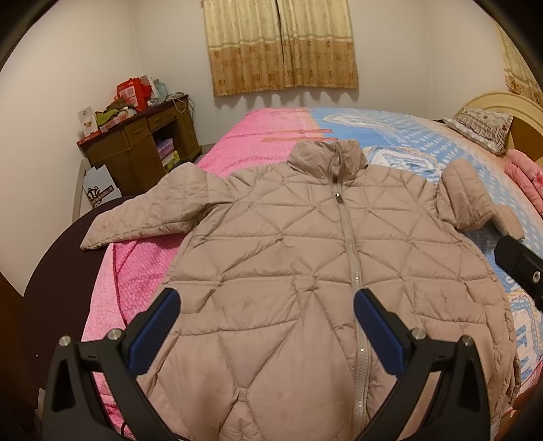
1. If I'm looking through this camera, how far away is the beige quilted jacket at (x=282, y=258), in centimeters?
25.8 cm
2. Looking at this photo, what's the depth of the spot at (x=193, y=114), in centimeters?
204.5 cm
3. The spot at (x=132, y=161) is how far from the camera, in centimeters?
124.8 cm
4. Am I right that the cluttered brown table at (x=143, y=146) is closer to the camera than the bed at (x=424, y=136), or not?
no
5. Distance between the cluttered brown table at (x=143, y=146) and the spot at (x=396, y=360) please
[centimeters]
178.5 cm
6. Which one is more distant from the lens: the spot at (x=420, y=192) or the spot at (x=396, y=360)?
the spot at (x=420, y=192)
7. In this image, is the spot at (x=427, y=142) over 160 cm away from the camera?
no
